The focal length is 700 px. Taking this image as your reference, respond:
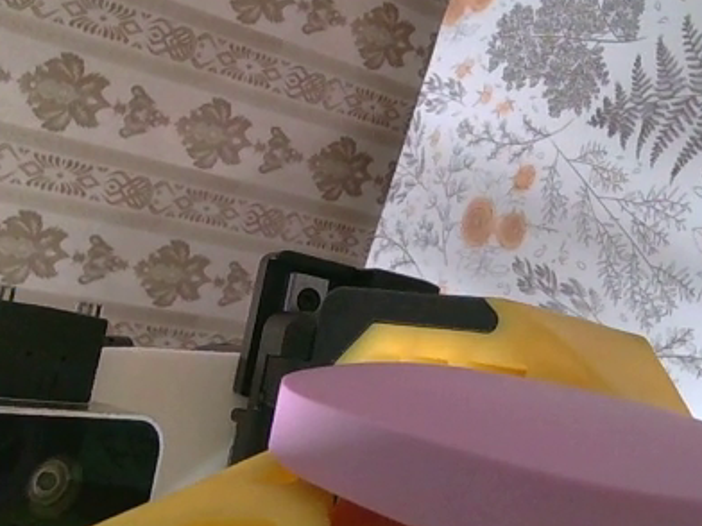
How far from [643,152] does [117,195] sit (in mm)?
451

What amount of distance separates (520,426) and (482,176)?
0.492 m

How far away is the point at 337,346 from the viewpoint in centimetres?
13.2

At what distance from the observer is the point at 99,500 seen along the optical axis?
125mm

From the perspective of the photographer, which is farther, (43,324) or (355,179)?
(355,179)

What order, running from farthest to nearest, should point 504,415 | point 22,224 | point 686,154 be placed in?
1. point 22,224
2. point 686,154
3. point 504,415

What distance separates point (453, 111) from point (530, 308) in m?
0.506

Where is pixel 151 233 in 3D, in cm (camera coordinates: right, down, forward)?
(-18.7, -2.9, 66.4)

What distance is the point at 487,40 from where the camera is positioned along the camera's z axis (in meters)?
0.566

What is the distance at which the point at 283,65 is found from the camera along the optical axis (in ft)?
2.173

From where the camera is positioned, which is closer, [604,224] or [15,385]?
[15,385]

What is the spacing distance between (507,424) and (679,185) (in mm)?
367

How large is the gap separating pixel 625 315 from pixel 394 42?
0.407m

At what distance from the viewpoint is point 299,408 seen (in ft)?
0.245

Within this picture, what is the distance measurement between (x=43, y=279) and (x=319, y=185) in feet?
0.896

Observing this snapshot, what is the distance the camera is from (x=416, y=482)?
6.2 cm

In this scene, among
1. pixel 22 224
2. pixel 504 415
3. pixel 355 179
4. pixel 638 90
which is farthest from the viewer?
pixel 355 179

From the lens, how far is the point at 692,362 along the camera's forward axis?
36.5 cm

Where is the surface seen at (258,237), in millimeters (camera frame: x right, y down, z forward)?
(-92, -27, 708)

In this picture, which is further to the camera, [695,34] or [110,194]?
[110,194]

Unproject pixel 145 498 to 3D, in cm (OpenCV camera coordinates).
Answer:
(-3.7, 4.3, 13.2)

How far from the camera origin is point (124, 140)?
626 millimetres

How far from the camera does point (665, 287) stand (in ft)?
1.266
